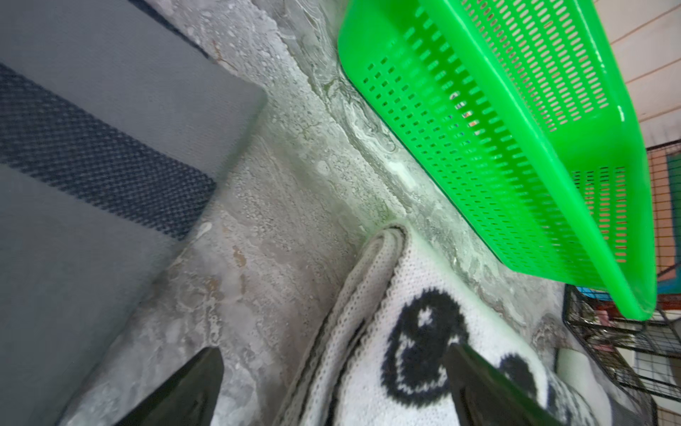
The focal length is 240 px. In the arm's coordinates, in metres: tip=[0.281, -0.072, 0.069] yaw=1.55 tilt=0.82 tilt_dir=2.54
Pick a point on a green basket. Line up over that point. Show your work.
Green basket: pixel (493, 83)
Going straight down, the gripper lands at: (286, 323)
Error right in the image: about 0.067 m
Error up in the image: about 0.112 m
Image right, in the arm's axes = (cos(yaw), sin(yaw)) = (cos(1.55), sin(1.55)) = (0.021, 1.000)
Image up, in the arm's axes = (-sin(yaw), cos(yaw)) = (-1.000, 0.021)
Move = error right * image right + error up * image up = 0.067 * (0.021, 1.000) + 0.112 * (-1.000, 0.021) = (-0.111, 0.069) m
Goal = tip + move = (0.281, -0.072) + (-0.111, 0.069) = (0.170, -0.003) m
Distance to move = sqrt((-0.111)^2 + 0.069^2) = 0.131 m
Lined up already (within 0.02 m)? 0.131 >= 0.02, so no
